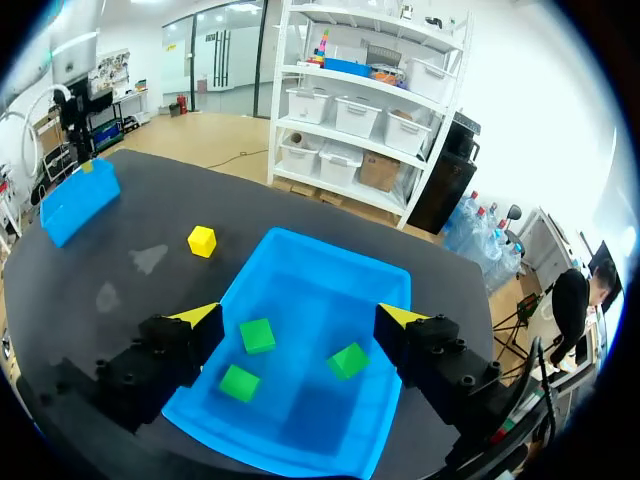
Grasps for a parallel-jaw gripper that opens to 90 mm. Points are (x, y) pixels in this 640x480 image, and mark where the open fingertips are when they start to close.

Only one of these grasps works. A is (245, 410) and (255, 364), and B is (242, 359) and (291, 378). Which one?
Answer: A

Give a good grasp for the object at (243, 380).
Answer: [[219, 371], [266, 397]]

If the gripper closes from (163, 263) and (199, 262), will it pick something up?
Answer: No

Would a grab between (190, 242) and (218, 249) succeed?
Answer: Yes

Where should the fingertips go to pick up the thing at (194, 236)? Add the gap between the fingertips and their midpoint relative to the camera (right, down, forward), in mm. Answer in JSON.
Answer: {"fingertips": [[184, 243], [222, 252]], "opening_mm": 68, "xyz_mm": [-154, 22, 284]}

